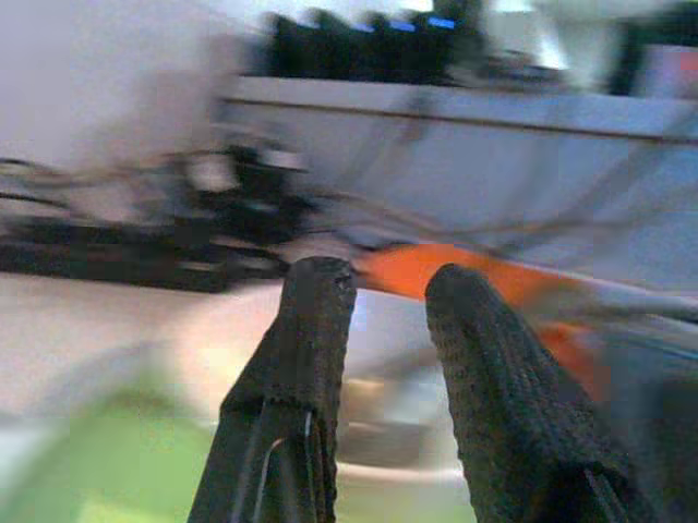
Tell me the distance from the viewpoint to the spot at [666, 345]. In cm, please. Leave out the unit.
44.0
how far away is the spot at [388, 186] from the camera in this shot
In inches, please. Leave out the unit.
24.4
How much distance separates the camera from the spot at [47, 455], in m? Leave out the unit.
0.194
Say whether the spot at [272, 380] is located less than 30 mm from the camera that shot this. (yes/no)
no
